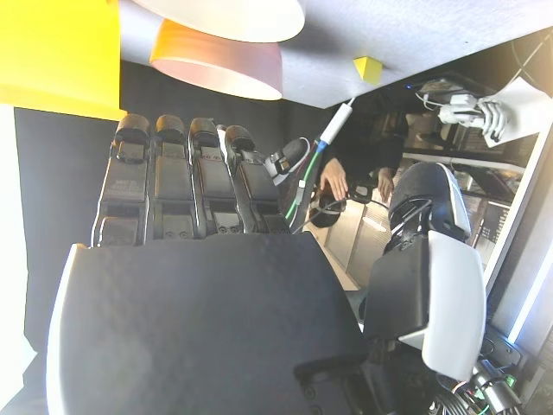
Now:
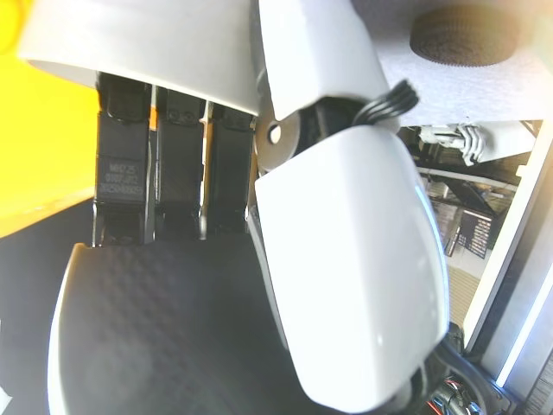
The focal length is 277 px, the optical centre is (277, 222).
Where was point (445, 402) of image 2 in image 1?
hidden
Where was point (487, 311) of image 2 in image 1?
[499, 268]
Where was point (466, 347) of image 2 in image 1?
hidden
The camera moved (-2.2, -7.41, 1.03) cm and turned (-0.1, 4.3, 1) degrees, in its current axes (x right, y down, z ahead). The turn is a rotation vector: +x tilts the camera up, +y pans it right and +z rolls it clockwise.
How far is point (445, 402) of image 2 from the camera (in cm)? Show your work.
In image 1: hidden, so can't triangulate
Depth by eye ≈ 32.3 cm
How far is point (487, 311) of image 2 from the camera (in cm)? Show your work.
In image 1: (499, 268)
Lens distortion: too large to triangulate
Depth by eye ≈ 39.8 cm
